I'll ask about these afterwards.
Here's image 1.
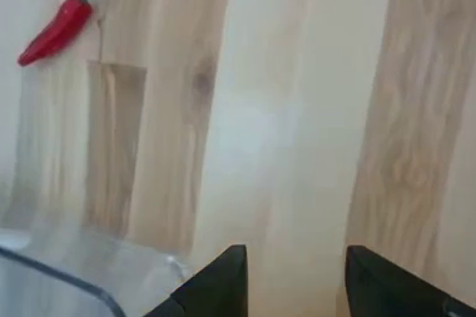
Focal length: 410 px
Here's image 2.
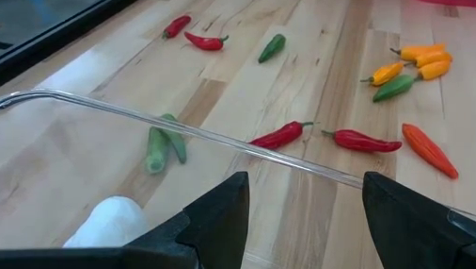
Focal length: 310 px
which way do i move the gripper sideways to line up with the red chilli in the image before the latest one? left
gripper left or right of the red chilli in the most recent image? left
